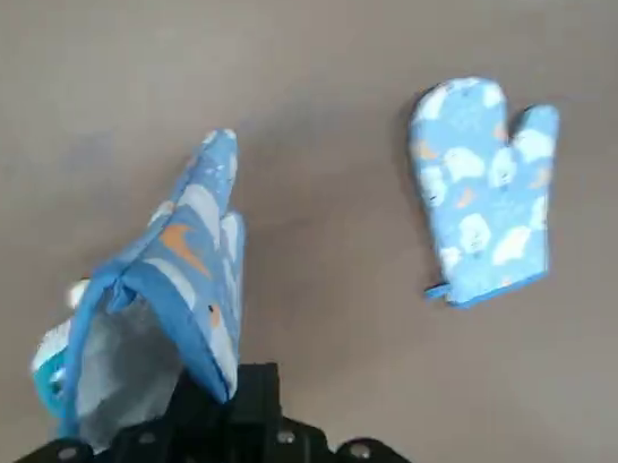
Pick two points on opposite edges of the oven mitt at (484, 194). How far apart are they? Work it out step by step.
Actual span ≈ 25.3 cm
Edges: (484, 79), (484, 299)
Apparent span = 299 - 79 = 220 px
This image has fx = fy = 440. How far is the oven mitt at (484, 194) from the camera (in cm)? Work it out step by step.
Depth = focal length × actual span / apparent span = 440 × 25.3 / 220 = 50.6 cm
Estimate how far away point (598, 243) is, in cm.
56.2
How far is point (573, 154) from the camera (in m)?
0.518
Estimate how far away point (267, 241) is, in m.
0.483
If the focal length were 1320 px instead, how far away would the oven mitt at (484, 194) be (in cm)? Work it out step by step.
Depth = focal length × actual span / apparent span = 1320 × 25.3 / 220 = 151.8 cm
